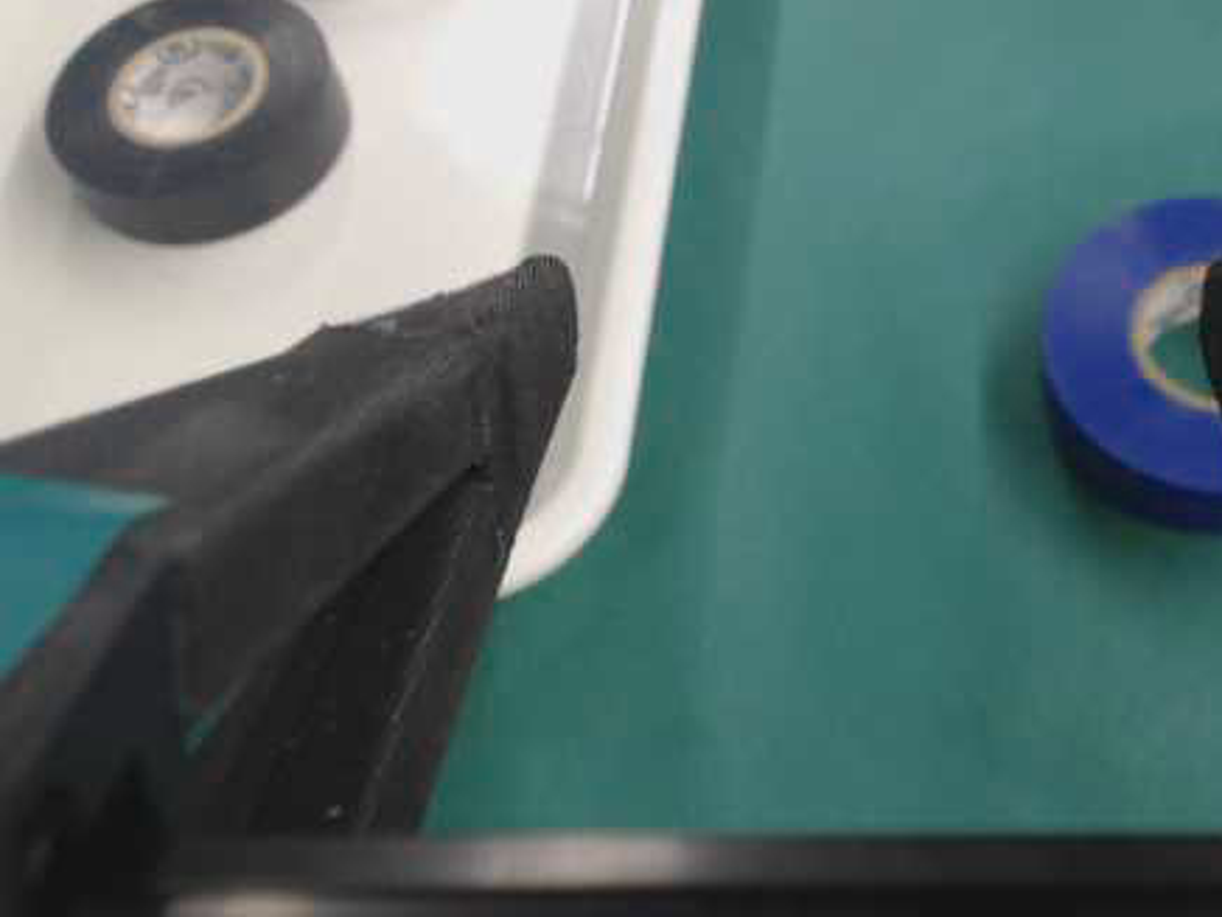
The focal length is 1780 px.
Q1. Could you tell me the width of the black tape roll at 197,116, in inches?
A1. I'd estimate 2.5 in.

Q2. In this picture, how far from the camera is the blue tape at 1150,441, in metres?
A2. 0.367 m or so.

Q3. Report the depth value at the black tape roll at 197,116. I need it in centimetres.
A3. 42.9 cm from the camera.

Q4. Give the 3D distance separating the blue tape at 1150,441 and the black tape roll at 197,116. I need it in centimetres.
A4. Approximately 23.9 cm.

